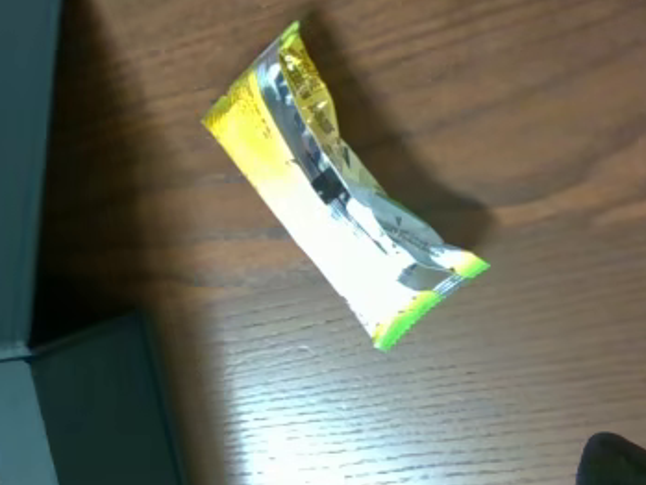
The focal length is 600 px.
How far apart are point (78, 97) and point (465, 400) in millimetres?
214

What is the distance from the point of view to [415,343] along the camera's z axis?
247 mm

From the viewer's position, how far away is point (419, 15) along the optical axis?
234 millimetres

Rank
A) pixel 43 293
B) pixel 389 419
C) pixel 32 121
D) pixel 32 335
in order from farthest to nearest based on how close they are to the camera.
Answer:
1. pixel 43 293
2. pixel 389 419
3. pixel 32 121
4. pixel 32 335

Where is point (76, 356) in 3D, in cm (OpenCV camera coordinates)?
(-9.9, 4.6, 23.2)

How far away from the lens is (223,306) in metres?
0.26

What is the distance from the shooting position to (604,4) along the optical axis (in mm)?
221

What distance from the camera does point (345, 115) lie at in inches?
9.59

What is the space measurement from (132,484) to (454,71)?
21.7 centimetres

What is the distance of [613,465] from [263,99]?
0.17 meters

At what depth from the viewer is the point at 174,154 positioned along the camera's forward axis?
260mm

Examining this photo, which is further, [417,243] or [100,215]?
[100,215]

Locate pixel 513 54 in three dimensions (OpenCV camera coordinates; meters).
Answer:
(0.070, -0.069, 0.229)

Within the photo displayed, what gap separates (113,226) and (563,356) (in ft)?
0.65

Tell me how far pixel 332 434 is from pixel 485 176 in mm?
125

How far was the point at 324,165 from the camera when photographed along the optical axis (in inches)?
8.20

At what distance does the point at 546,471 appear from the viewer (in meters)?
0.24

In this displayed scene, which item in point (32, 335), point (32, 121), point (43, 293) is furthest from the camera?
point (43, 293)

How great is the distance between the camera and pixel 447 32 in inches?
9.15

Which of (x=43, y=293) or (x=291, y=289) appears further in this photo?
(x=43, y=293)

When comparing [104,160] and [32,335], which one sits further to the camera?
[104,160]

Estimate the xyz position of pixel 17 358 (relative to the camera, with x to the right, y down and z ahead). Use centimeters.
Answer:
(-10.6, 4.0, 19.9)

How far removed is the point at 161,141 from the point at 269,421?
0.13 m
